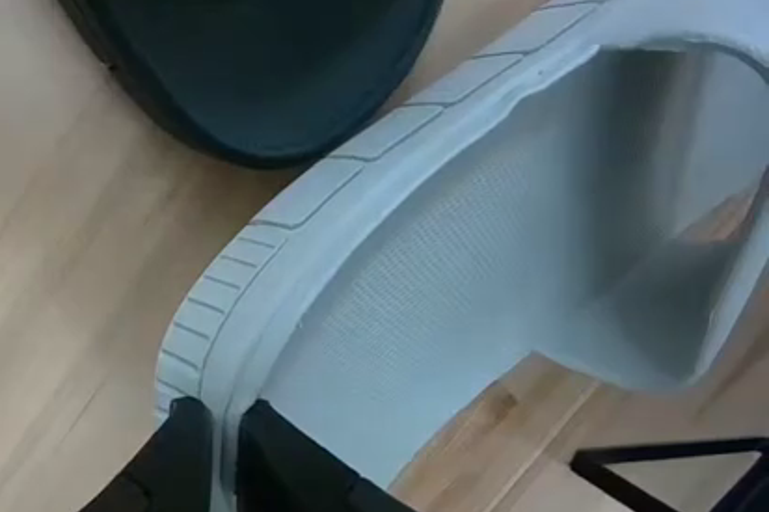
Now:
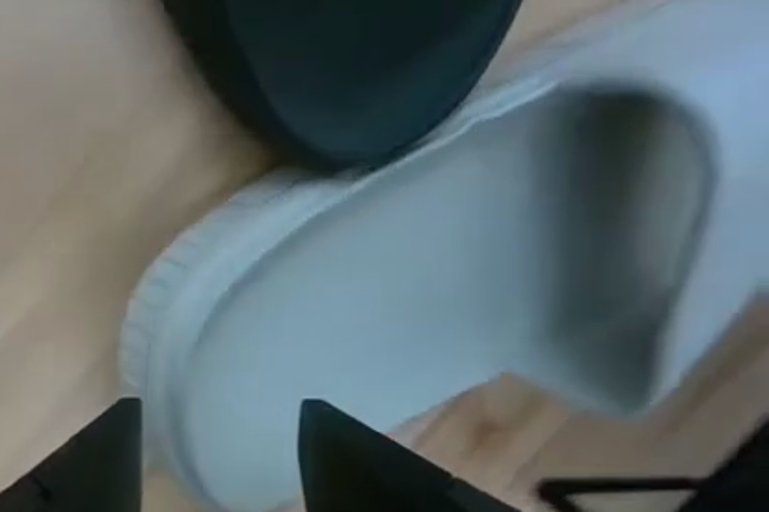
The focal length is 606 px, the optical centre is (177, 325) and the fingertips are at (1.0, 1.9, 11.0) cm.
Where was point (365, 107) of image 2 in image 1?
[289, 107]
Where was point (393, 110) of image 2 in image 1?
[320, 107]
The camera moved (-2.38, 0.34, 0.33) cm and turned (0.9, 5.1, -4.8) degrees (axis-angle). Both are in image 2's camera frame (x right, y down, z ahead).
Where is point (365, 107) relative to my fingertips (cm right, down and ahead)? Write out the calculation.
Match in image 1: (289, 107)
Lens distortion: small
Without the rotation = (289, 107) rotated by (-0.9, -5.1, 4.8) degrees = (251, 128)
Parallax in x = 251 - 365 = -114 px
Pixels from centre = 251 - 177 = 74 px
Depth = (focal length * move right - pixels from centre * move ahead) / parallax = (606 * (-2.38) - 74 * 0.33) / (-114) = (-1442.28 - 24.42) / (-114) = -1466.7 / (-114) = 12.9 cm
Right of the camera = (x - centre x) * depth / focal length = (365 - 177) * 12.9 / 606 = 4.0 cm
Down from the camera = (y - centre y) * depth / focal length = (107 - 325) * 12.9 / 606 = -4.6 cm
Offset = (right, down, depth) - fingertips = (4.0, -4.6, 12.9) - (1.0, 1.9, 11.0) = (3.0, -6.5, 1.9) cm
Between the fingers? no
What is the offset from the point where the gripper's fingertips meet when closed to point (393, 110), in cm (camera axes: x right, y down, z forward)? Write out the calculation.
Match in image 1: (320, 107)
Lens distortion: small
Without the rotation = (320, 107) rotated by (-0.9, -5.1, 4.8) degrees = (280, 132)
Parallax in x = 280 - 393 = -113 px
Pixels from centre = 280 - 177 = 103 px
Depth = (focal length * move right - pixels from centre * move ahead) / parallax = (606 * (-2.38) - 103 * 0.33) / (-113) = (-1442.28 - 33.99) / (-113) = -1476.27 / (-113) = 13.1 cm
Right of the camera = (x - centre x) * depth / focal length = (393 - 177) * 13.1 / 606 = 4.7 cm
Down from the camera = (y - centre y) * depth / focal length = (110 - 325) * 13.1 / 606 = -4.6 cm
Offset = (right, down, depth) - fingertips = (4.7, -4.6, 13.1) - (1.0, 1.9, 11.0) = (3.7, -6.5, 2.1) cm
Between the fingers? no
